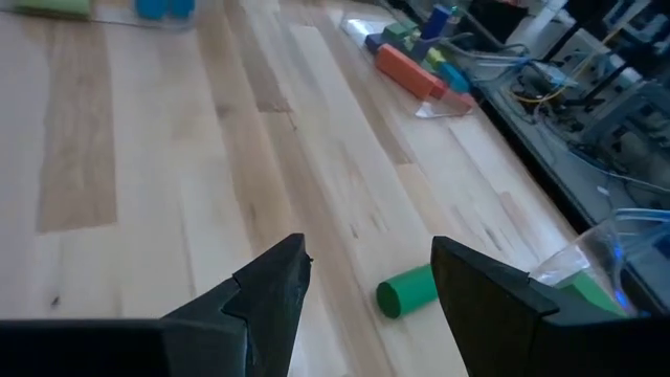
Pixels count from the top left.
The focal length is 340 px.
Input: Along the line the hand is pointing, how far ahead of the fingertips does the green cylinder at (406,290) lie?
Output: Roughly 12.0 centimetres.
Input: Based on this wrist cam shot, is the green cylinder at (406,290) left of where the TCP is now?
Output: No.
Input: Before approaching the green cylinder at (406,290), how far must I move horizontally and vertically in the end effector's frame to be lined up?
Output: 3.9 centimetres right; 10.7 centimetres down.
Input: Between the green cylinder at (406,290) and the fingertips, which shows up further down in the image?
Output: The green cylinder at (406,290).
